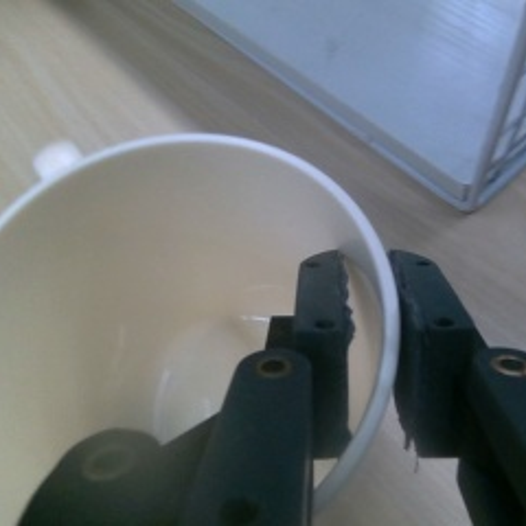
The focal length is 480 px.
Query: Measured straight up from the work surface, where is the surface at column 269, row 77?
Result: 0.0 cm
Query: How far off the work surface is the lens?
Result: 16.4 cm
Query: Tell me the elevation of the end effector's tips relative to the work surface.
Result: 6.2 cm
